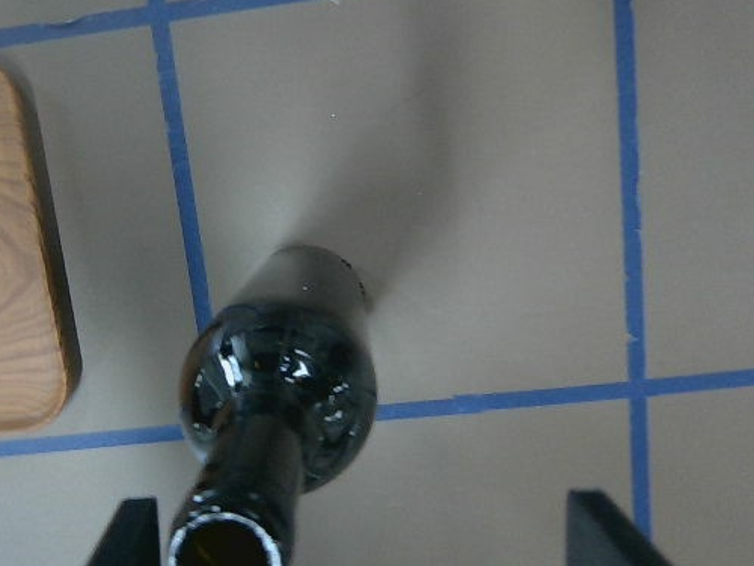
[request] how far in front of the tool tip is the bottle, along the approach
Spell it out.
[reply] Sixty-seven millimetres
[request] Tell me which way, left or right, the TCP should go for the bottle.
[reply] Left
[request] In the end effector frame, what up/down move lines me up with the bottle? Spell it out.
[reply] Four millimetres up
